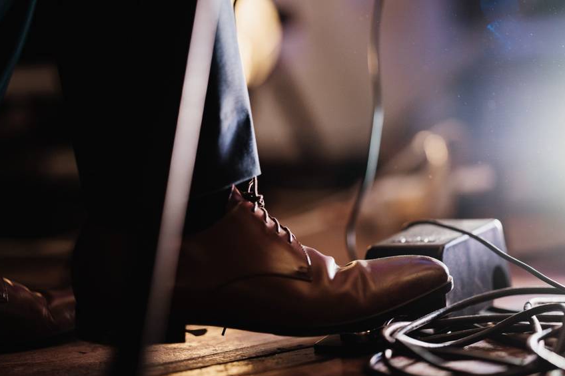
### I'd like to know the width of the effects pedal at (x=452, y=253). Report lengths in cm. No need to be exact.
10 cm

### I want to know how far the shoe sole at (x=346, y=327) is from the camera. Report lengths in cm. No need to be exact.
69 cm

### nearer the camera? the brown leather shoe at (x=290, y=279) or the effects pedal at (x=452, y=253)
the brown leather shoe

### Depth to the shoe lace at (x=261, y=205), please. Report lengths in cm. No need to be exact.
72 cm

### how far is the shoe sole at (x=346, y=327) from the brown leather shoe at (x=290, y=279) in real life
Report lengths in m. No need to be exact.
0.06 m

